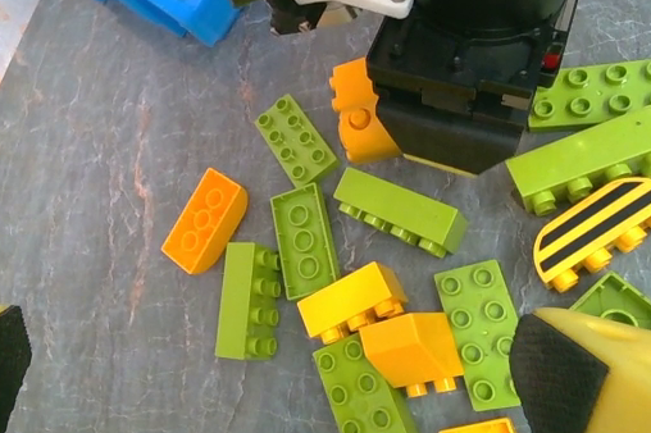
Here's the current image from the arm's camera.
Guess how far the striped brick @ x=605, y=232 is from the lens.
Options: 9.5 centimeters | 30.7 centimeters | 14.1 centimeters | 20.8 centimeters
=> 20.8 centimeters
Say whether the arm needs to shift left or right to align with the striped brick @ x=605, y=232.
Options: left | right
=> right
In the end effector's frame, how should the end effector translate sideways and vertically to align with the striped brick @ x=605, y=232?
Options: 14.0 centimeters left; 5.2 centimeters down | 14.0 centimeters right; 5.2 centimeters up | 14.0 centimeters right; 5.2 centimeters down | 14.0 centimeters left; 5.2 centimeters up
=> 14.0 centimeters right; 5.2 centimeters down
